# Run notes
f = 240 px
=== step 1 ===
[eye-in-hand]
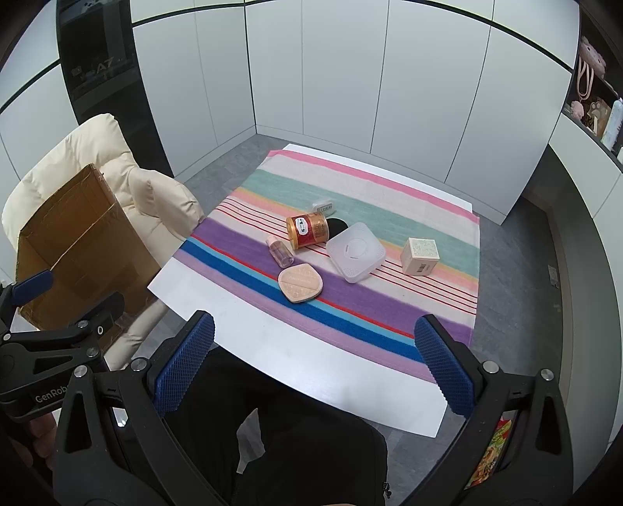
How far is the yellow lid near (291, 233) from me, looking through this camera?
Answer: approximately 39.5 centimetres
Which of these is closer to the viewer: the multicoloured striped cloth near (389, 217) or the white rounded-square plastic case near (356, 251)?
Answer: the white rounded-square plastic case
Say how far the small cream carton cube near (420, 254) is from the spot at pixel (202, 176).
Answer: approximately 138.0 centimetres
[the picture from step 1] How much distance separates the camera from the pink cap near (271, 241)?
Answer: approximately 41.0 centimetres
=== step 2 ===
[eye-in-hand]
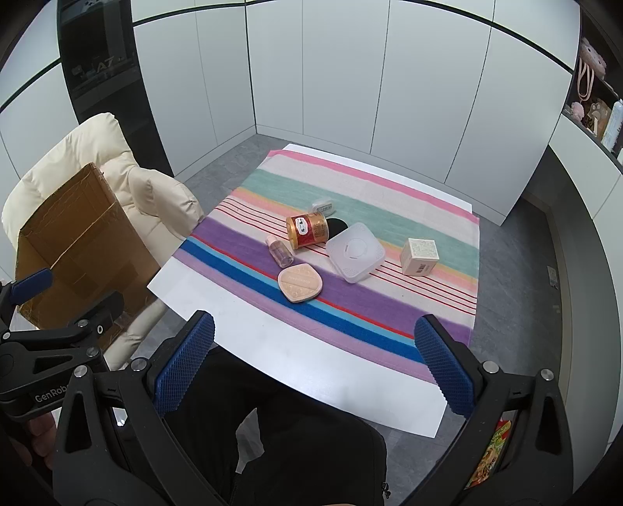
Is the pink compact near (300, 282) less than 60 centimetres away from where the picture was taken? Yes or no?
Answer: yes
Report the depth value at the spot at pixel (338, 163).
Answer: approximately 60.2 centimetres
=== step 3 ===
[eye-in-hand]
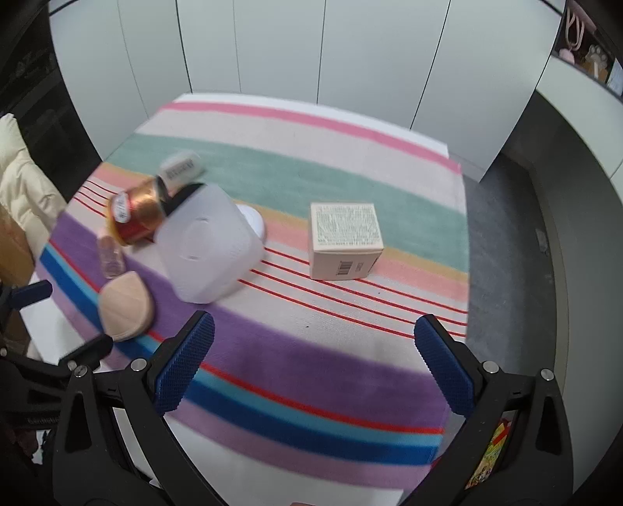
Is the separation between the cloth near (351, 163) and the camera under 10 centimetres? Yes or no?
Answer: no
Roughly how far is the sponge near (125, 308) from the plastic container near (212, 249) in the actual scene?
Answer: approximately 10.5 centimetres
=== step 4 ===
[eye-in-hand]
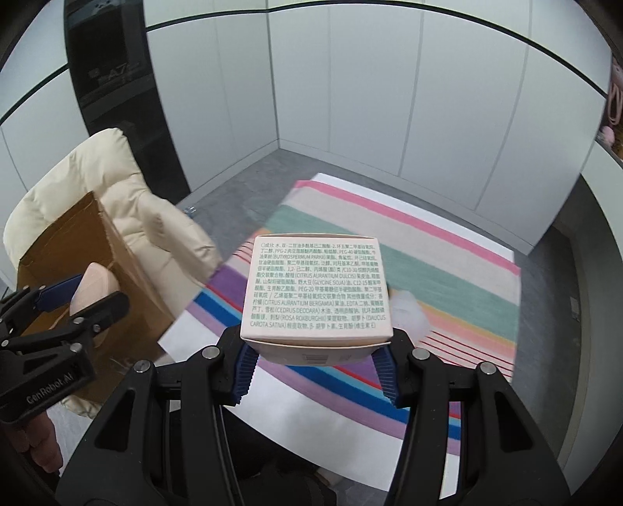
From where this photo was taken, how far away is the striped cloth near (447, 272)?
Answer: approximately 40.3 centimetres
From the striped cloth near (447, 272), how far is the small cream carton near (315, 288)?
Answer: approximately 41.2 centimetres
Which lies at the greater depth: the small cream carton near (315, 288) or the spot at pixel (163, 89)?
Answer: the spot at pixel (163, 89)
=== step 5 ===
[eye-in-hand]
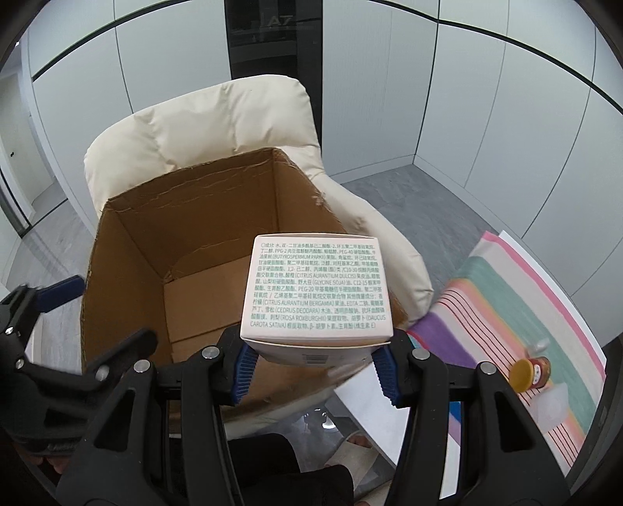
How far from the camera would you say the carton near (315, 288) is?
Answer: approximately 8.5 centimetres
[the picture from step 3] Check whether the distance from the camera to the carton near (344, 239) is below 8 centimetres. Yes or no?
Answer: no
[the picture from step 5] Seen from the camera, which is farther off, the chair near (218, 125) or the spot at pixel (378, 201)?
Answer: the spot at pixel (378, 201)
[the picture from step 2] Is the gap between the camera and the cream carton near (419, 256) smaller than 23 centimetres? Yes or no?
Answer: no
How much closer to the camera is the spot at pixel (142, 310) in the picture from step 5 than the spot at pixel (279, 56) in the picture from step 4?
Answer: 82.7 centimetres
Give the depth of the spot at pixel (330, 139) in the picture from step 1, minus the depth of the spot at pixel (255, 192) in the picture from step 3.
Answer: 114.6 centimetres
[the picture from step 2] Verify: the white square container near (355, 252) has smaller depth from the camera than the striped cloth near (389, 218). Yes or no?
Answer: yes
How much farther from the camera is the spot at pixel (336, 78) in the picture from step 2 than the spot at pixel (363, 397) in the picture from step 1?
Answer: 79.1 centimetres
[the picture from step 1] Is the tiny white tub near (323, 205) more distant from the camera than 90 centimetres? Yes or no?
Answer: no
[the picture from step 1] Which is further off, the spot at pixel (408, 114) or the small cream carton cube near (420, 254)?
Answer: the spot at pixel (408, 114)
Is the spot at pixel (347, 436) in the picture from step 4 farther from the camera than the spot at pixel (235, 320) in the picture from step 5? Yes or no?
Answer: no
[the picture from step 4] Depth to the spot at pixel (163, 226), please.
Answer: approximately 42.6 centimetres
